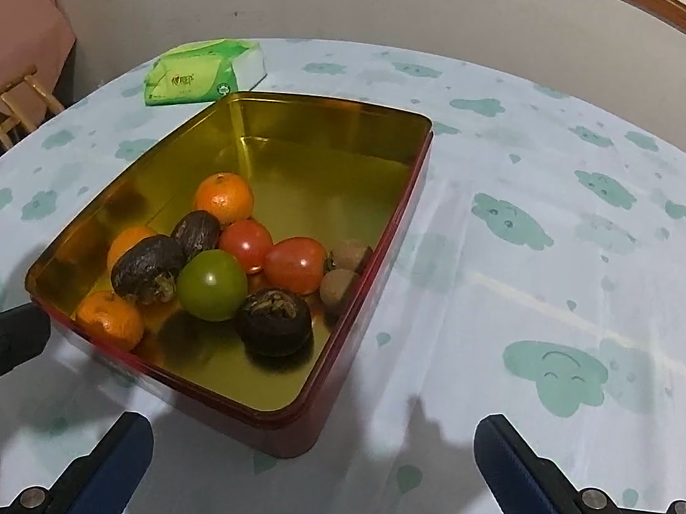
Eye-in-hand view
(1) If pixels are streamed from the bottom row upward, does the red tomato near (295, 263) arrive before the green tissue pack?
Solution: yes
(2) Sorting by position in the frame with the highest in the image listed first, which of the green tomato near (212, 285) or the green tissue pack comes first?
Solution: the green tissue pack
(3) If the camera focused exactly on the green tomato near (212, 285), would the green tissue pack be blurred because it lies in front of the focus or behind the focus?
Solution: behind the focus
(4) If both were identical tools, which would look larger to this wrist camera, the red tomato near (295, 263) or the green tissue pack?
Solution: the red tomato
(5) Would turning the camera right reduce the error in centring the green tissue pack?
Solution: no
